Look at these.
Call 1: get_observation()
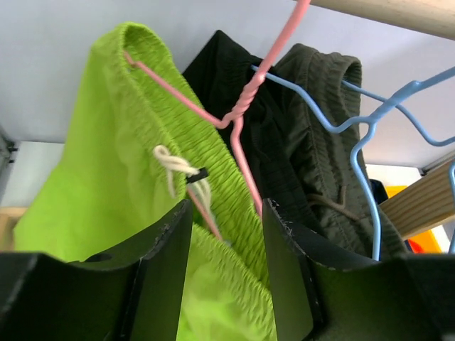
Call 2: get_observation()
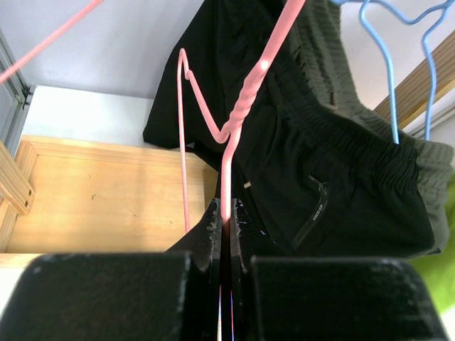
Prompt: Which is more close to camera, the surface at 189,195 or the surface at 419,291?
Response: the surface at 419,291

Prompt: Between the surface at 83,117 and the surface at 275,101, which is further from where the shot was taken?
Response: the surface at 83,117

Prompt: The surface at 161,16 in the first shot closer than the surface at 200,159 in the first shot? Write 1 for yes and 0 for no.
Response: 0

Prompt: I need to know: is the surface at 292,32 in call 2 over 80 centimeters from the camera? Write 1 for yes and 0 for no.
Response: 0

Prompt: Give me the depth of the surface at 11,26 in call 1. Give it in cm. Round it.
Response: 41 centimeters

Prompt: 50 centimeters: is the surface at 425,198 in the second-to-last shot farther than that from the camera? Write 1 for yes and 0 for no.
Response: 0

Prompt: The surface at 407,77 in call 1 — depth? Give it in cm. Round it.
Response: 54 centimeters

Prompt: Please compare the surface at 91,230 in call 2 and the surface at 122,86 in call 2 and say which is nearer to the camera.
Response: the surface at 91,230 in call 2

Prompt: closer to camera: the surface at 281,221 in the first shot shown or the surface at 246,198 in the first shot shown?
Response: the surface at 281,221 in the first shot shown

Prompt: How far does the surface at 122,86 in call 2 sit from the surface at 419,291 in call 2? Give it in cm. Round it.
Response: 75 centimeters

